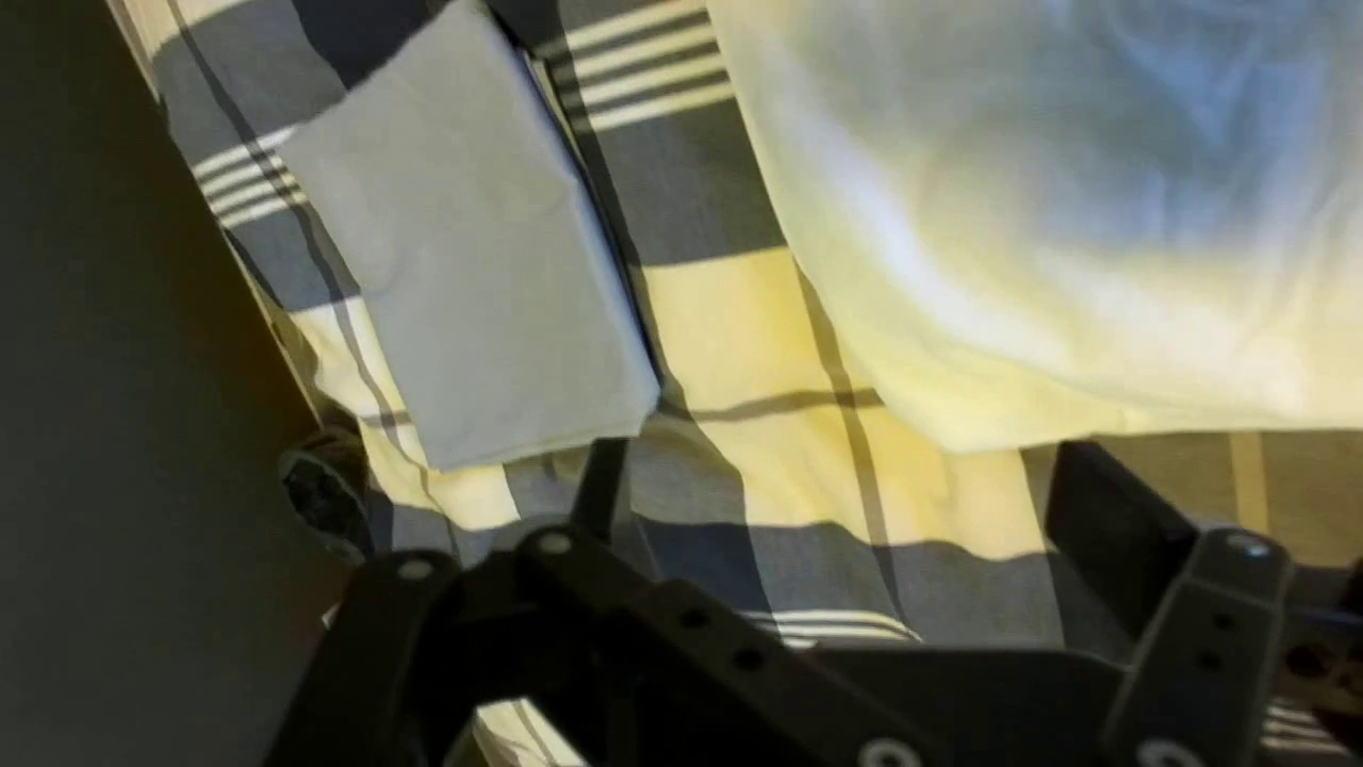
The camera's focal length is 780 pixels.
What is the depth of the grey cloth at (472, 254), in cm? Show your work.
Physical size ≈ 20.4 cm
Endpoints: (383, 68), (564, 447)
Apparent size = √((564 − 383)² + (447 − 68)²) = 420 px
Distance from the camera = focal length × physical size / apparent size = 780 × 20.4 / 420 = 37.9 cm
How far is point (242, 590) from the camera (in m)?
1.59
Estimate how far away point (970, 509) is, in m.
0.34
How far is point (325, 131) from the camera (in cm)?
40.7
